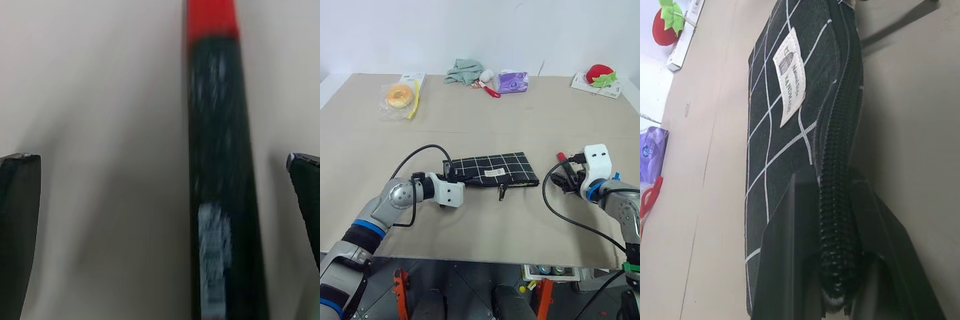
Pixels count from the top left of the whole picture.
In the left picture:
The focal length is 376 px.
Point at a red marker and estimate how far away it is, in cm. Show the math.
Position in the image: (218, 185)
Edges: (189, 166), (252, 160)
Size in pixels = sqrt((252 - 189)^2 + (166 - 160)^2) = 63 px
Physical size: about 1.6 cm
Distance = focal length * physical size / size in pixels = 376 * 1.6 / 63 = 9.5 cm
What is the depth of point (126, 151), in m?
0.11
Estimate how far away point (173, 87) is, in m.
0.12
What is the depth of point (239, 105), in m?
0.10
